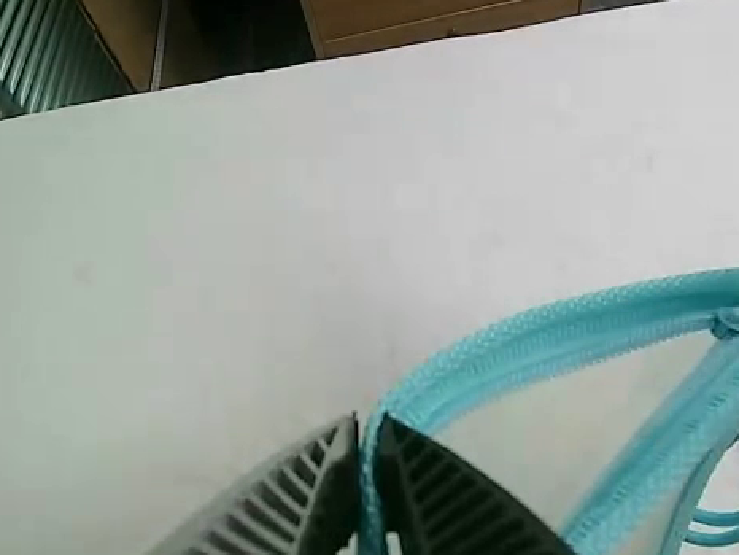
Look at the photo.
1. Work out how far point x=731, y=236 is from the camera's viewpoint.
about 0.354 m
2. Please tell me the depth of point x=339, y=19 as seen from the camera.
about 1.316 m
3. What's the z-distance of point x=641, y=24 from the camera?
about 0.436 m
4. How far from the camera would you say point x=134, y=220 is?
about 0.419 m
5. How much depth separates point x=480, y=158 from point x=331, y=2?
about 0.883 m
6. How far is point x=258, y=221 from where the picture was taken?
about 0.405 m
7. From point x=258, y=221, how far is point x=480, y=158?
about 0.130 m
